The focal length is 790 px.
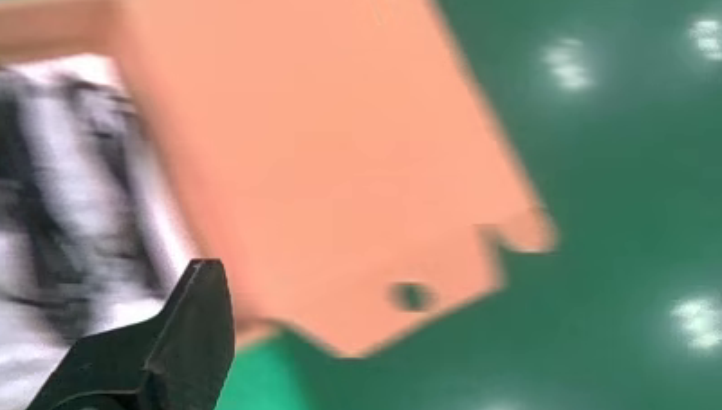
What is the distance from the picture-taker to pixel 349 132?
0.56 m

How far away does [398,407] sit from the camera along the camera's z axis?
0.54 m

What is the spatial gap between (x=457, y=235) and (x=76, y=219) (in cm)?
25.6

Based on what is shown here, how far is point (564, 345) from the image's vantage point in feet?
2.07

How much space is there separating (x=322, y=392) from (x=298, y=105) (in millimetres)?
196

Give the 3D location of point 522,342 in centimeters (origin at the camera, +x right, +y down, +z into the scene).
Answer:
(12.9, 10.9, 61.4)

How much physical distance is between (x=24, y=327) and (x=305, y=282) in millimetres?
163

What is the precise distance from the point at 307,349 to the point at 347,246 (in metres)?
0.07

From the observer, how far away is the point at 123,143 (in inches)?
20.97

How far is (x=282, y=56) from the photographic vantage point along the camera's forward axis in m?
0.56

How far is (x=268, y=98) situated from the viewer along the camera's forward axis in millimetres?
544

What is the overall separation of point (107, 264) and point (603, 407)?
1.304ft

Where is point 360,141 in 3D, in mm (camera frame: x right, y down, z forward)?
(1, -45, 565)

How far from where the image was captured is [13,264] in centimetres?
47.0

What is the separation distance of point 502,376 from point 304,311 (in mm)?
185

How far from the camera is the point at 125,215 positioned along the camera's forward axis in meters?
0.51

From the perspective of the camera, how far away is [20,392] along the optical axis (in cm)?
44.3

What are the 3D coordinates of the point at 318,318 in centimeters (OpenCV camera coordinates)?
(-2.6, 7.2, 49.8)
